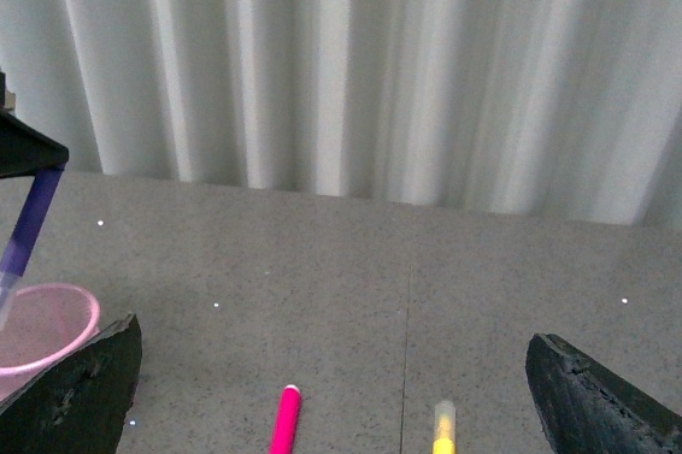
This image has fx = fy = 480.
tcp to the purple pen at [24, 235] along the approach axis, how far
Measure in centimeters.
approximately 19.7 cm
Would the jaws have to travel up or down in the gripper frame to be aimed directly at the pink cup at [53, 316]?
down
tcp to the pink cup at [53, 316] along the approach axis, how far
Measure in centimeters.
approximately 20.8 cm
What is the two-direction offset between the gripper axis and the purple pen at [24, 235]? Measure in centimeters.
left: 18.9 cm; down: 8.9 cm
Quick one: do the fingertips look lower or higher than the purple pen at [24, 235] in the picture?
lower
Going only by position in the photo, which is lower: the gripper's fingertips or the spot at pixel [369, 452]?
the spot at pixel [369, 452]
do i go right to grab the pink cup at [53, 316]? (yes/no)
no
